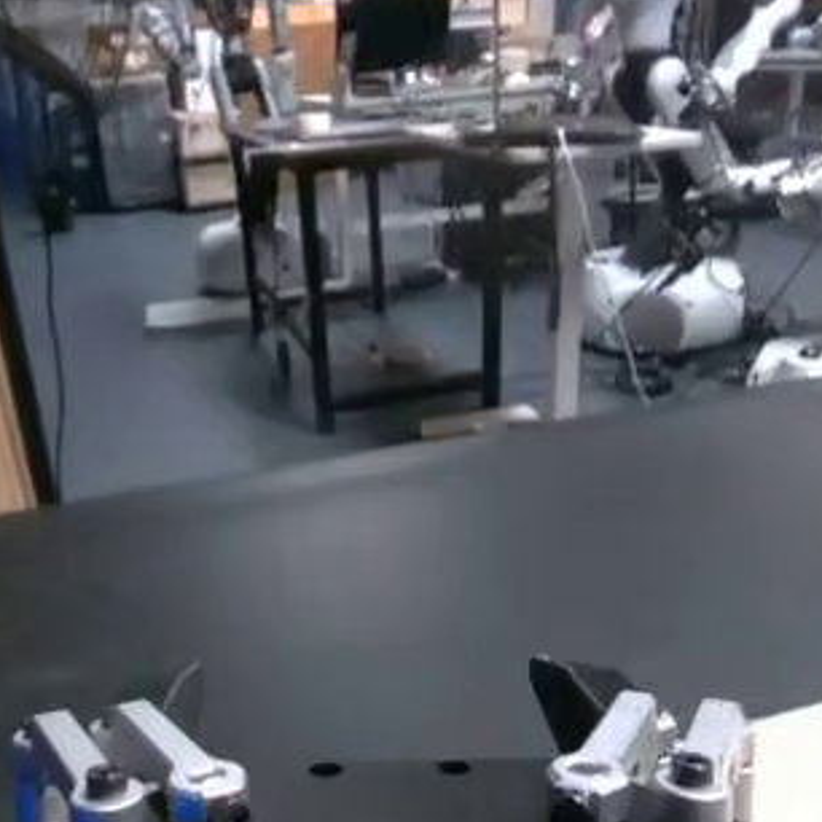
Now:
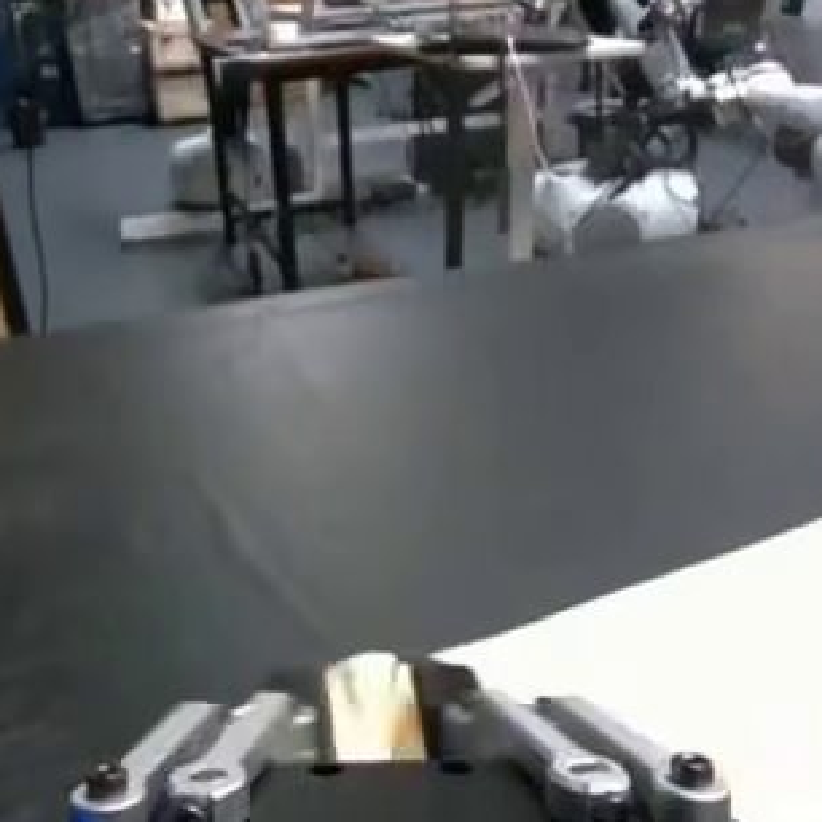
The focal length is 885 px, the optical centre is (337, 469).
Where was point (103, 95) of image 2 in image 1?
[132, 183]
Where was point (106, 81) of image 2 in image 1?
[135, 170]
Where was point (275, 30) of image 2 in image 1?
[306, 121]
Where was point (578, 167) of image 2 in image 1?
[615, 255]
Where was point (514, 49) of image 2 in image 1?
[565, 142]
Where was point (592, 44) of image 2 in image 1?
[647, 136]
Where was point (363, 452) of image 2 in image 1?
[486, 737]
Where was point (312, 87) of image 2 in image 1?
[341, 175]
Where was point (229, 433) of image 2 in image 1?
[289, 693]
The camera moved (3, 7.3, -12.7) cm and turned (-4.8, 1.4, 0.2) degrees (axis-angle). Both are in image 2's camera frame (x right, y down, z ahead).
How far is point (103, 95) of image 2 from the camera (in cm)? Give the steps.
Same point in image 1: (132, 183)
Lens distortion: small
Corrected for the turn = (132, 183) rotated by (4.8, -1.4, -0.2) degrees = (101, 97)
Shift in x = 101 - 103 = -2 px, too small to triangulate
Depth by eye ≈ 596.0 cm
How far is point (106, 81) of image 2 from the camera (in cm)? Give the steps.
Same point in image 1: (135, 170)
Lens distortion: small
Corrected for the turn = (135, 170) rotated by (4.8, -1.4, -0.2) degrees = (104, 83)
Shift in x = 104 - 106 = -2 px, too small to triangulate
Depth by eye ≈ 591.5 cm
